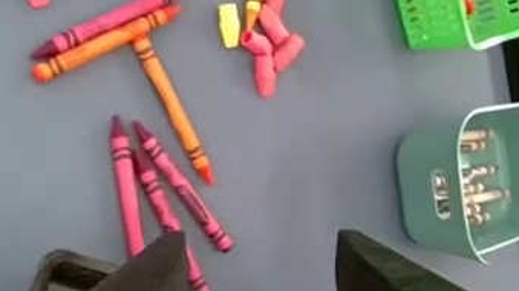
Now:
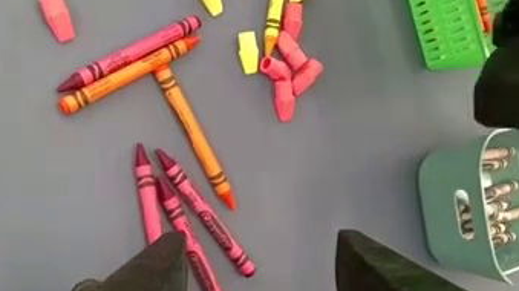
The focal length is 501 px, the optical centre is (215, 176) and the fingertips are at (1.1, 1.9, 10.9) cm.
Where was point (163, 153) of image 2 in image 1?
[140, 126]
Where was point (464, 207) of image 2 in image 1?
[441, 187]
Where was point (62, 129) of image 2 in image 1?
[34, 98]
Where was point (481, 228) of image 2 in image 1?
[457, 209]
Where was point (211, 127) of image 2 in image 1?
[190, 100]
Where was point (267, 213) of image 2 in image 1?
[245, 189]
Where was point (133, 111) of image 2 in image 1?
[110, 80]
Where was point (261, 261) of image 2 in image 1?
[238, 236]
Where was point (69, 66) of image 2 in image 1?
[43, 32]
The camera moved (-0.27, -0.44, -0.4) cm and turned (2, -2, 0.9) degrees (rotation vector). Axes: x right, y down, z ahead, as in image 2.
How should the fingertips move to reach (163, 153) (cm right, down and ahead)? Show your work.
In image 1: (140, 126)
Lens distortion: small
Corrected for the turn = (140, 126) rotated by (-2, 2, -0.9) degrees = (157, 145)
Disparity in y = 145 - 153 = -8 px, too small to triangulate
Estimated depth ≈ 27.4 cm
Right of the camera = (x - centre x) * depth / focal length = (163 - 215) * 27.4 / 501 = -2.8 cm
Down from the camera = (y - centre y) * depth / focal length = (153 - 176) * 27.4 / 501 = -1.3 cm
Offset = (right, down, depth) - fingertips = (-2.8, -1.3, 27.4) - (1.1, 1.9, 10.9) = (-3.9, -3.2, 16.5) cm
Would closing now pinch that exact spot? no
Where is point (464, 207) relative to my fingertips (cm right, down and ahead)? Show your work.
In image 1: (441, 187)
Lens distortion: small
Corrected for the turn = (441, 187) rotated by (-2, 2, -0.9) degrees = (463, 201)
Disparity in y = 201 - 207 = -6 px, too small to triangulate
Estimated depth ≈ 32.7 cm
Right of the camera = (x - centre x) * depth / focal length = (464 - 215) * 32.7 / 501 = 16.3 cm
Down from the camera = (y - centre y) * depth / focal length = (207 - 176) * 32.7 / 501 = 2.0 cm
Offset = (right, down, depth) - fingertips = (16.3, 2.0, 32.7) - (1.1, 1.9, 10.9) = (15.2, 0.1, 21.8) cm
Would closing now pinch that exact spot? no
